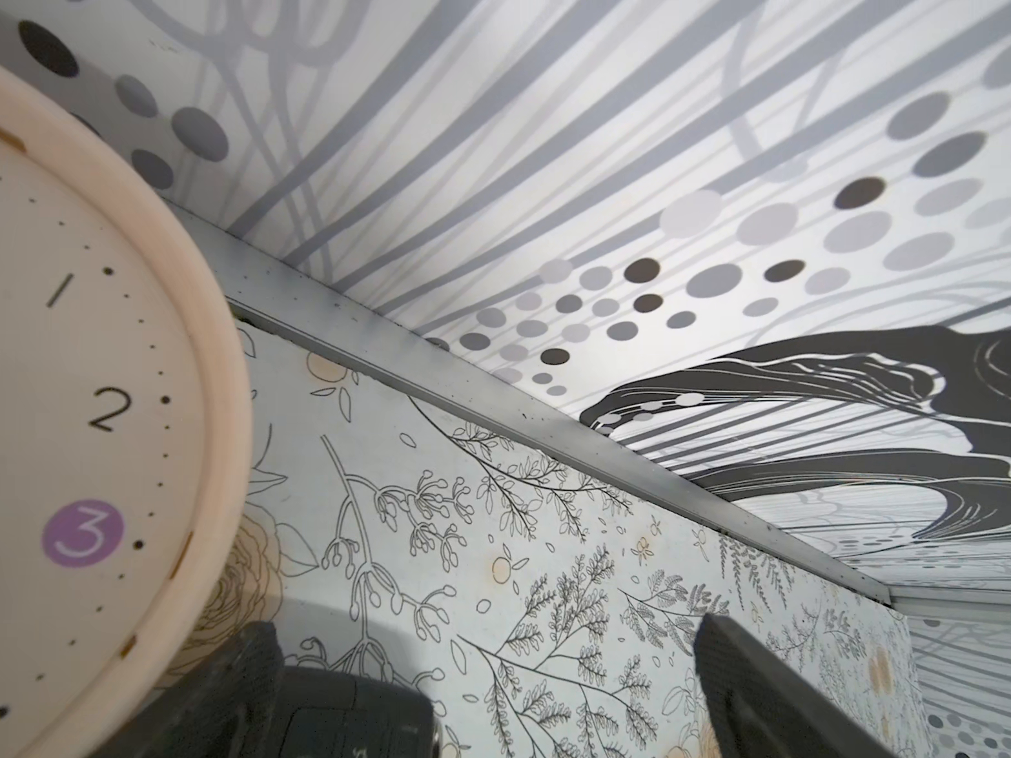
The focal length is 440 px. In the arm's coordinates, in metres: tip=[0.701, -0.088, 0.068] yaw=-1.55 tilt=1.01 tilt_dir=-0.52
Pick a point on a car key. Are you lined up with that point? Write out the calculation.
Car key: at (351, 727)
Spot straight below the gripper: (370, 614)
Error right in the picture ≈ -0.012 m
Error up in the picture ≈ -0.021 m
Picture right, in the arm's axes = (cos(yaw), sin(yaw)) = (cos(-1.55), sin(-1.55)) = (0.021, -1.000)
Picture up, in the arm's axes = (-sin(yaw), cos(yaw)) = (1.000, 0.021)
Move = error right * picture right + error up * picture up = -0.012 * (0.021, -1.000) + (-0.021) * (1.000, 0.021) = (-0.021, 0.012) m
Target = tip + move = (0.701, -0.088) + (-0.021, 0.012) = (0.680, -0.076) m
Distance to move = sqrt((-0.021)^2 + 0.012^2) = 0.024 m
Lined up (within 0.02 m)? 0.024 >= 0.02, so no
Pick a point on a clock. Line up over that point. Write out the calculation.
Clock: at (22, 401)
Spot straight below the gripper: (370, 614)
Error right in the picture ≈ -0.084 m
Error up in the picture ≈ 0.041 m
Picture right, in the arm's axes = (cos(yaw), sin(yaw)) = (cos(-1.55), sin(-1.55)) = (0.021, -1.000)
Picture up, in the arm's axes = (-sin(yaw), cos(yaw)) = (1.000, 0.021)
Move = error right * picture right + error up * picture up = -0.084 * (0.021, -1.000) + 0.041 * (1.000, 0.021) = (0.039, 0.085) m
Target = tip + move = (0.701, -0.088) + (0.039, 0.085) = (0.740, -0.003) m
Distance to move = sqrt(0.039^2 + 0.085^2) = 0.094 m
Already lined up (within 0.02 m)? 0.094 >= 0.02, so no
